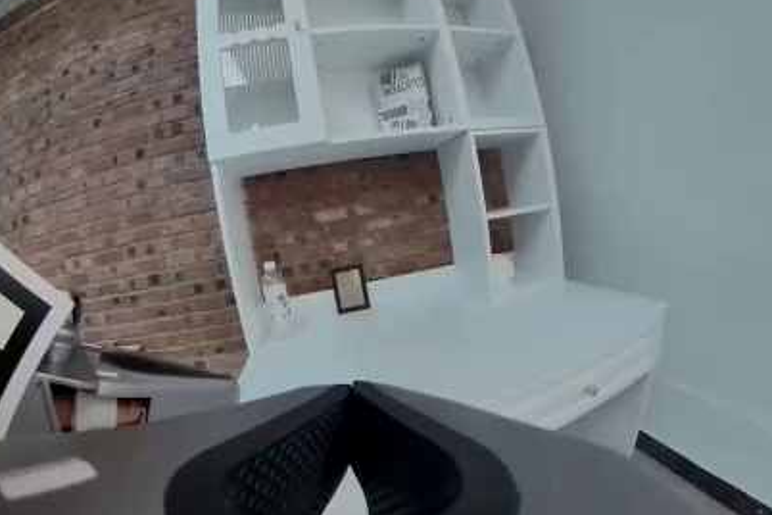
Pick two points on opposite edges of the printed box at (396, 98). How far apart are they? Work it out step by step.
Physical span ≈ 16.4 cm
Edge pixels: (377, 102), (427, 94)
Span in pixels = sqrt((427 - 377)^2 + (102 - 94)^2) = 51 px
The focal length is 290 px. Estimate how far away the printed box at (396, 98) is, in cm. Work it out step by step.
Distance = focal length * physical span / span in pixels = 290 * 16.4 / 51 = 93.3 cm
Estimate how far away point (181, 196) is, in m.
0.948
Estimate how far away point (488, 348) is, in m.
0.553
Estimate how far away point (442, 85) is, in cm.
80.0
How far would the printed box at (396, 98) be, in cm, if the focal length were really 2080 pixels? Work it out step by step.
Distance = focal length * physical span / span in pixels = 2080 * 16.4 / 51 = 668.9 cm
